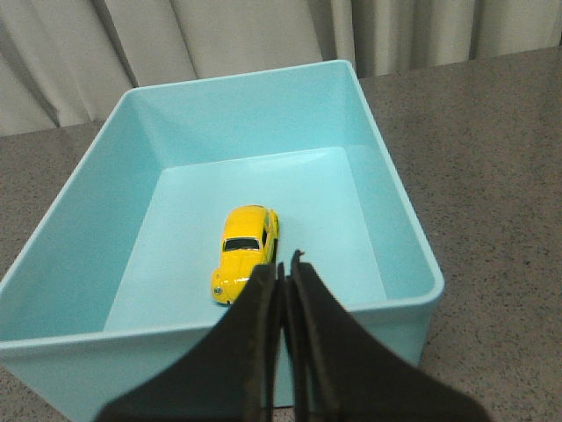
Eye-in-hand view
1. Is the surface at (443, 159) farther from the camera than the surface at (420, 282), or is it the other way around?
the surface at (443, 159)
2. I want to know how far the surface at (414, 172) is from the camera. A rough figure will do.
443 millimeters
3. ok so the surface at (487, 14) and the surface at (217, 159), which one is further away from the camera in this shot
the surface at (487, 14)
